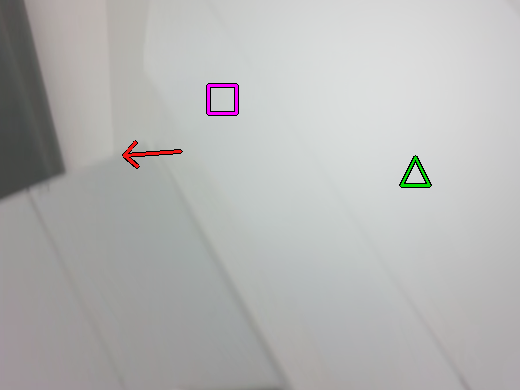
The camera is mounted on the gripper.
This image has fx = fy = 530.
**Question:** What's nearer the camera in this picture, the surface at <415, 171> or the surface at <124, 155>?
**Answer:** The surface at <415, 171>.

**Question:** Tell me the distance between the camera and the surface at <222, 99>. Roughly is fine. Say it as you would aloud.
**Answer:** Nine hundred fifty-six millimetres.

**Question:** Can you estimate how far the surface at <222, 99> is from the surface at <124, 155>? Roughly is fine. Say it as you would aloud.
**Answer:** Six hundred twenty-eight millimetres.

